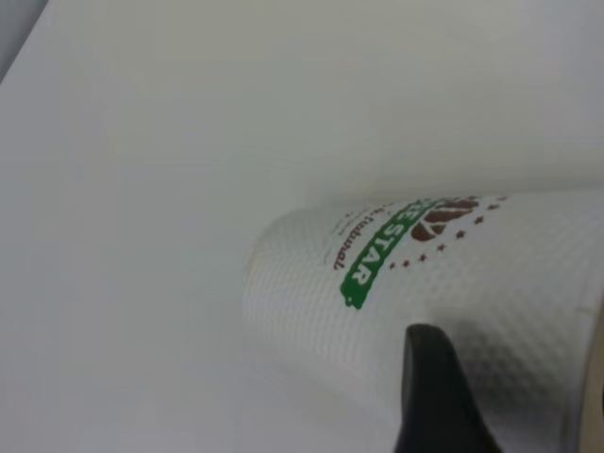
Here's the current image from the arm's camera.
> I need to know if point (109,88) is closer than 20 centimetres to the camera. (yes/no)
no
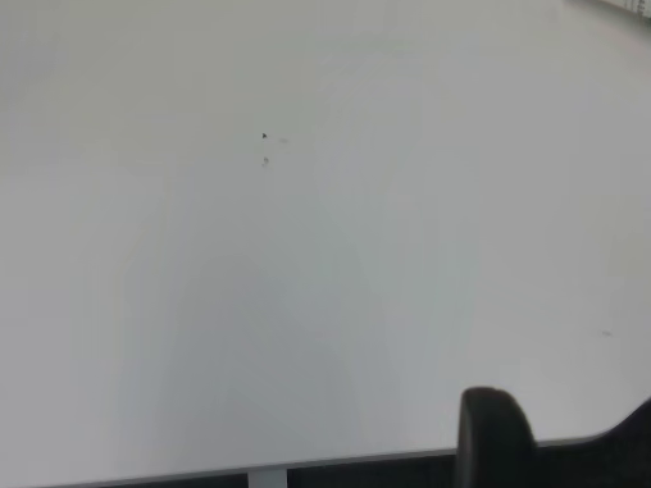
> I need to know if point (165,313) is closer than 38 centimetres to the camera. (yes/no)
no
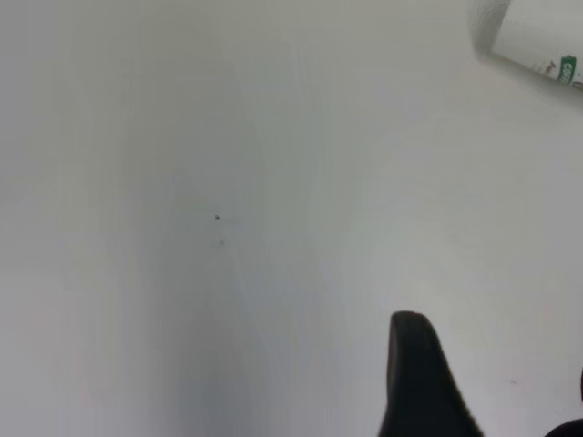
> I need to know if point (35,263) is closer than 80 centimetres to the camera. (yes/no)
yes
